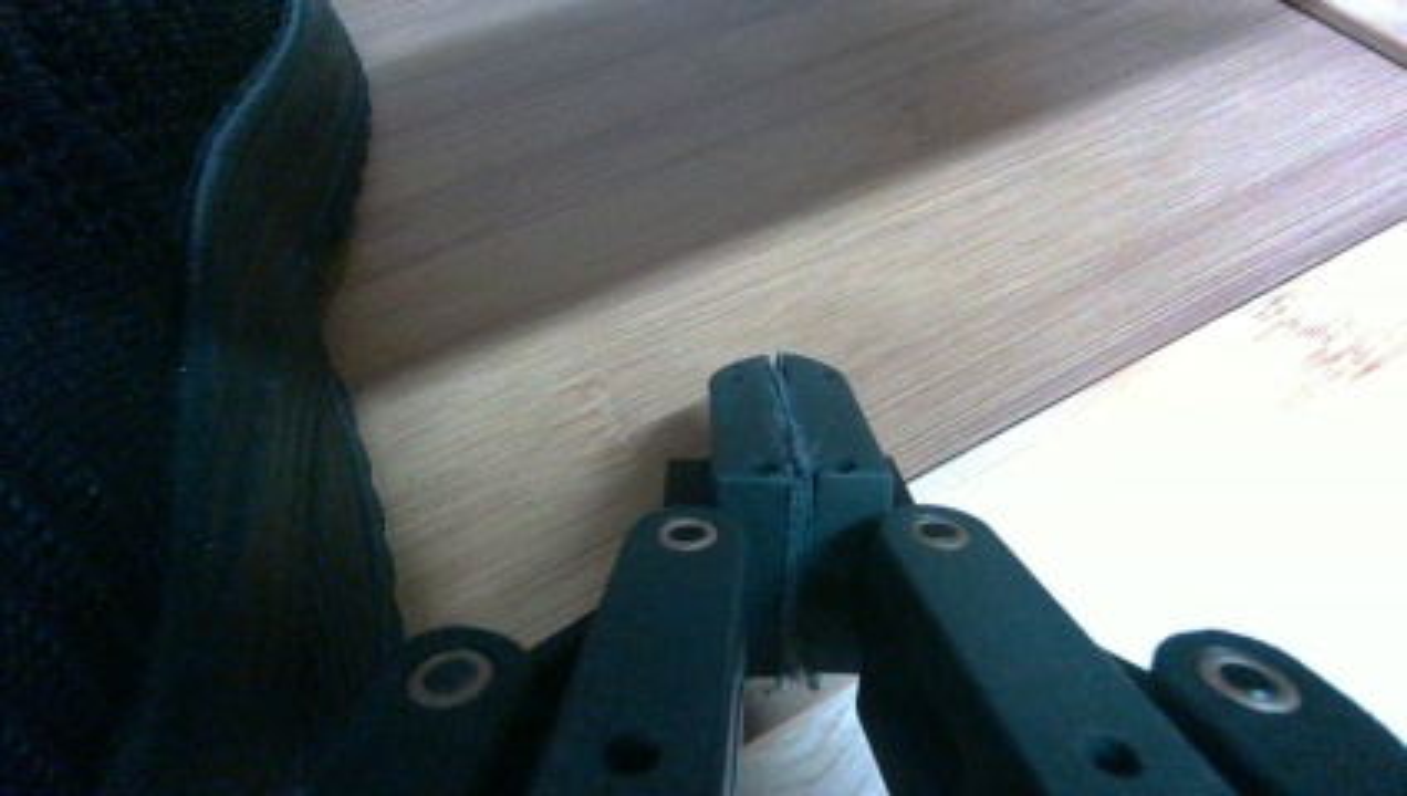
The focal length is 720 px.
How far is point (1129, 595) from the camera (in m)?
0.106
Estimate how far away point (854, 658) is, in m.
0.081
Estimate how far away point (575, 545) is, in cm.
11.0
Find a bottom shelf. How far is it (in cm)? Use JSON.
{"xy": [831, 213], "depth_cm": 14.7}
